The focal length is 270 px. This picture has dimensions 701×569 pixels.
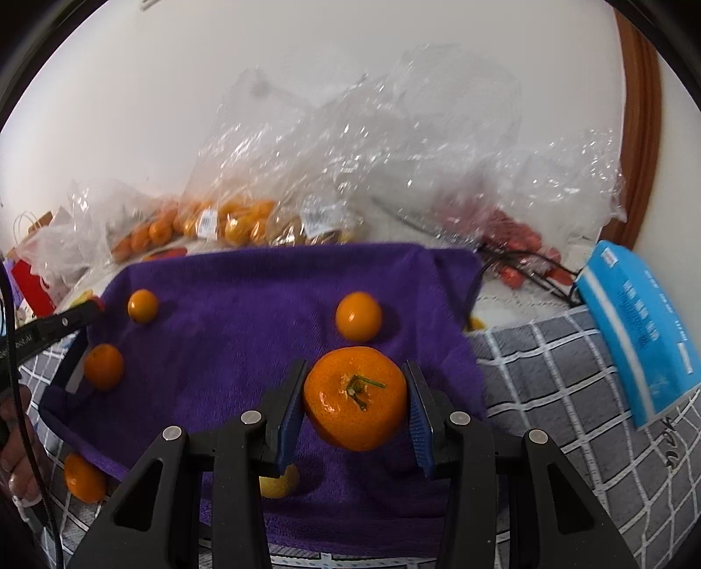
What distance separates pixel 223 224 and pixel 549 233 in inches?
15.57

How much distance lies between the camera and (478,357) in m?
0.175

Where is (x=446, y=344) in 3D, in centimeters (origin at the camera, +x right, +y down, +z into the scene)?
(5.1, 2.6, 14.4)

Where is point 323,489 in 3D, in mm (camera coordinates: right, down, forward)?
(-17, 99, 114)

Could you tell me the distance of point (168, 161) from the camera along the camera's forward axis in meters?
0.346

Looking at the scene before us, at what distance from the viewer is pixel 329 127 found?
25.9cm

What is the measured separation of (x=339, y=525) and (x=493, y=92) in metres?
0.274

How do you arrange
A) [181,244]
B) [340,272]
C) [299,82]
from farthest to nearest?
[181,244] > [299,82] > [340,272]

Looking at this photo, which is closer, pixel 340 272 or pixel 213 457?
pixel 213 457

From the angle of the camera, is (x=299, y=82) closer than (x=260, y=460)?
No

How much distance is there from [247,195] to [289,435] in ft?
1.023

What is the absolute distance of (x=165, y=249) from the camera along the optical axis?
0.329 metres

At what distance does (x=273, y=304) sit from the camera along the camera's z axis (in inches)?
8.68

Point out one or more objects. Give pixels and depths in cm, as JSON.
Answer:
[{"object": "mandarin", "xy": [356, 403], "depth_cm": 8.9}]

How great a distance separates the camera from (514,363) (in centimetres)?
16.6

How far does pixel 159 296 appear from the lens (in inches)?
9.08

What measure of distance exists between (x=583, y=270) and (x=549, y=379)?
0.124m

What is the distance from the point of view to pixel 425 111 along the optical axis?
0.568 ft
